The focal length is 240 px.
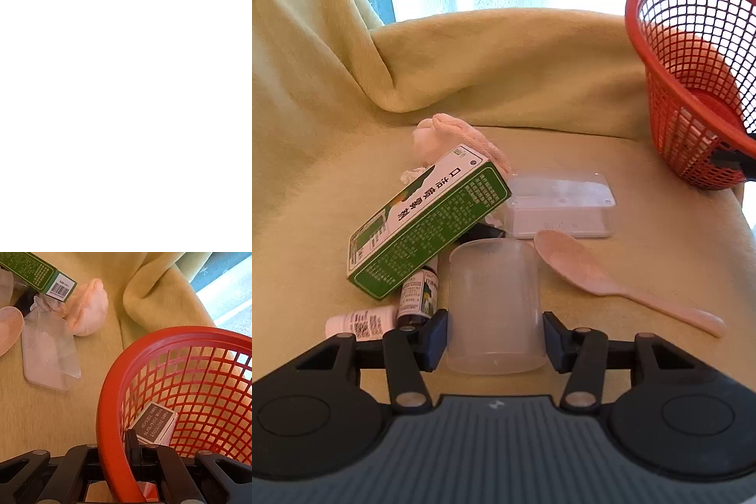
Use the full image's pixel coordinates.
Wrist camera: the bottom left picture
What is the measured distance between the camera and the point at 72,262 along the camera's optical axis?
466mm

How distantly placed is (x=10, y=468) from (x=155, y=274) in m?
0.520

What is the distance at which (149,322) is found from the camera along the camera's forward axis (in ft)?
1.536

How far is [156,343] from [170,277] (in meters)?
0.406

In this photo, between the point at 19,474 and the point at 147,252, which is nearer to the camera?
the point at 19,474

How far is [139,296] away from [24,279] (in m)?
0.338

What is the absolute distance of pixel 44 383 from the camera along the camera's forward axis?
0.235 m

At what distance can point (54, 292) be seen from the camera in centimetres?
24.5

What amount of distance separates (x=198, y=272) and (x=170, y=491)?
0.678 m

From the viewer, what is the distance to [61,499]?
5.9 cm

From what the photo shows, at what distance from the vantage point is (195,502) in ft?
0.196

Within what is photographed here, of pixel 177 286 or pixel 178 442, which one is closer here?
pixel 178 442

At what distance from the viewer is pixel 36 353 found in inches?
9.60

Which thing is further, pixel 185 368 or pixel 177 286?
pixel 177 286

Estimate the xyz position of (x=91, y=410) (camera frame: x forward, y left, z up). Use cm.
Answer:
(28.4, 3.9, -3.8)

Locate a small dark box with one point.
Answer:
[155, 423]

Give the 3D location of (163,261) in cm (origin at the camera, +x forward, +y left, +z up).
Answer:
(49.7, -8.3, 25.5)

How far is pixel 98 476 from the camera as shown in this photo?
0.289 ft
